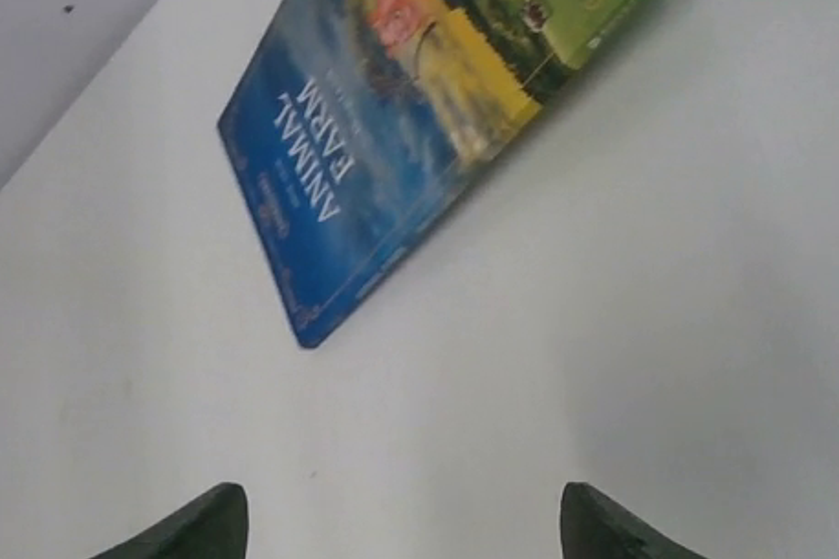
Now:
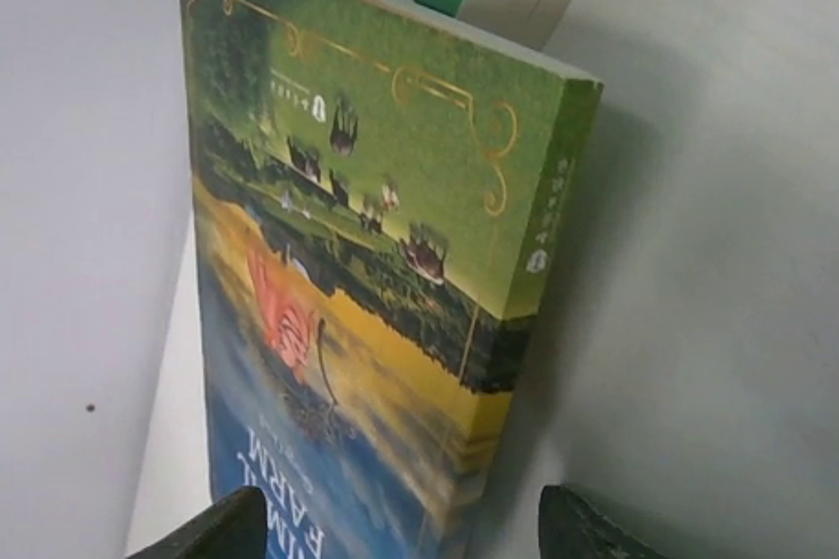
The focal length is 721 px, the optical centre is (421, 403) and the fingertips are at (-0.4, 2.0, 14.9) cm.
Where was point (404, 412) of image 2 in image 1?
[472, 97]
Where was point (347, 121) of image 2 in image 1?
out of view
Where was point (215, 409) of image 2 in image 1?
[269, 54]
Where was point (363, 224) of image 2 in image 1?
out of view
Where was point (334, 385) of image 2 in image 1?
[421, 67]
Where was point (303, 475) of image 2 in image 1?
[354, 120]
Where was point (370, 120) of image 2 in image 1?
out of view
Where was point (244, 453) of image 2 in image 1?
[291, 95]
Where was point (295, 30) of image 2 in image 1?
out of view
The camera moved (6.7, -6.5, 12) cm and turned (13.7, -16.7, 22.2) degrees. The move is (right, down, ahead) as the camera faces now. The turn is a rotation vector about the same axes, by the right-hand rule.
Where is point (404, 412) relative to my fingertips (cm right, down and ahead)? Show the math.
Same point in image 1: (472, 97)
Lens distortion: small
With the camera's turn undone = (472, 97) rotated by (-13.7, 16.7, -22.2) degrees = (591, 237)
Shift in x = 591 - 404 = 187 px
Pixels from centre = 591 - 421 = 170 px
Depth = (focal length · move right - pixels from centre · move ahead) / shift = (721 · 6.7 - 170 · 12) / 187 = (4830.7 - 2040) / 187 = 2790.7 / 187 = 14.9 cm
Right of the camera = (x - centre x) · depth / focal length = (404 - 421) · 14.9 / 721 = -0.4 cm
Down from the camera = (y - centre y) · depth / focal length = (412 - 403) · 14.9 / 721 = 0.2 cm
Offset = (right, down, depth) - fingertips = (-0.4, 0.2, 14.9) - (-0.4, 2.0, 14.9) = (0.0, -1.8, 0.0) cm
Between the fingers? maybe
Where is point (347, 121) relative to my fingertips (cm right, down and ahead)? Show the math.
Same point in image 1: out of view, so can't triangulate
Estimated depth ≈ 14.3 cm
Right of the camera = (x - centre x) · depth / focal length = (347 - 421) · 14.3 / 721 = -1.5 cm
Down from the camera = (y - centre y) · depth / focal length = (121 - 403) · 14.3 / 721 = -5.6 cm
Offset = (right, down, depth) - fingertips = (-1.5, -5.6, 14.3) - (-0.4, 2.0, 14.9) = (-1.1, -7.6, -0.6) cm
Between the fingers? no
